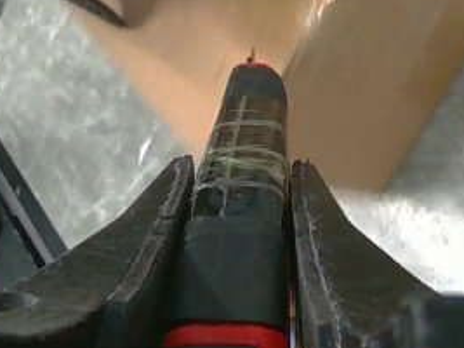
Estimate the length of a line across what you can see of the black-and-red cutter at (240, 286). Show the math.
Actual span ≈ 1.9 cm
Edges: (173, 287), (288, 286)
Apparent span = √((288 − 173)² + (287 − 286)²) = 115 px
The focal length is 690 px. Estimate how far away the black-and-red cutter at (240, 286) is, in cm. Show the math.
Depth = focal length × actual span ÷ apparent span = 690 × 1.9 ÷ 115 = 11.4 cm
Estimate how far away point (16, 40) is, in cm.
68.2
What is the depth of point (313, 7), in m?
0.258
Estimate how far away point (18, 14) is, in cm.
68.8
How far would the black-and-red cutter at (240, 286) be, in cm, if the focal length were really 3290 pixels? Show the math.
Depth = focal length × actual span ÷ apparent span = 3290 × 1.9 ÷ 115 = 54.4 cm
